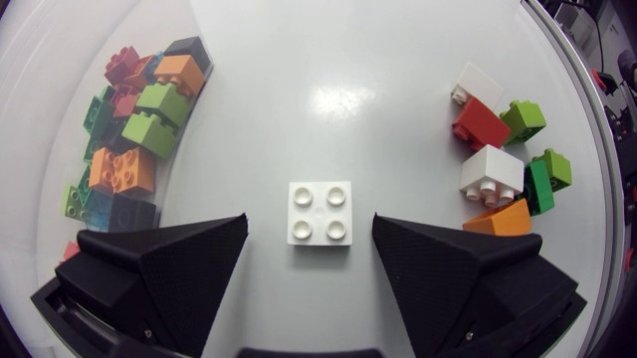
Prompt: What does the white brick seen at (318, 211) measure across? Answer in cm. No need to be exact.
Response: 3 cm

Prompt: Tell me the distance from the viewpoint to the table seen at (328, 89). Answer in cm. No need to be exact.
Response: 15 cm

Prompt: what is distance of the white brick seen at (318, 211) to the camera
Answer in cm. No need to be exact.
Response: 11 cm

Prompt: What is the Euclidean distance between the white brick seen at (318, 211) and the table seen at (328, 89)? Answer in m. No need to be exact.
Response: 0.09 m

